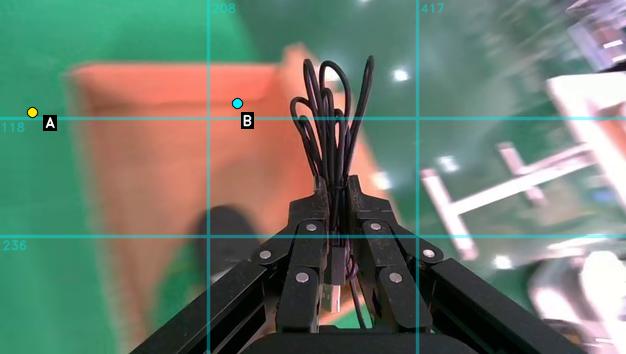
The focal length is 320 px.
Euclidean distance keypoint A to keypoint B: 23 cm
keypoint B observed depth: 45 cm
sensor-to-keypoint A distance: 34 cm
